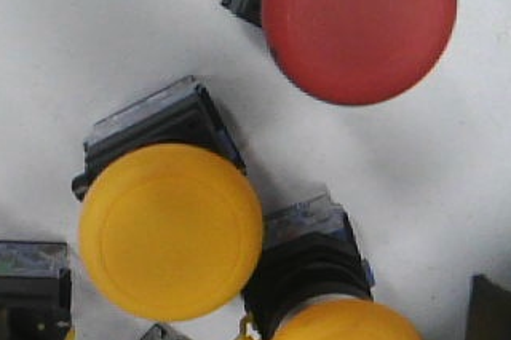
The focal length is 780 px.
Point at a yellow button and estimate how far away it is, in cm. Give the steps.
Pixel: (170, 217)
Edges: (80, 232), (262, 232)
Span in the image = 262 - 80 = 182 px
Physical span ≈ 3.7 cm
Distance from the camera = focal length * physical span / span in the image = 780 * 3.7 / 182 = 15.9 cm
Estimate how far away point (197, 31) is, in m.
0.224
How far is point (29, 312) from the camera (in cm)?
20.2
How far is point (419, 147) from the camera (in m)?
0.241
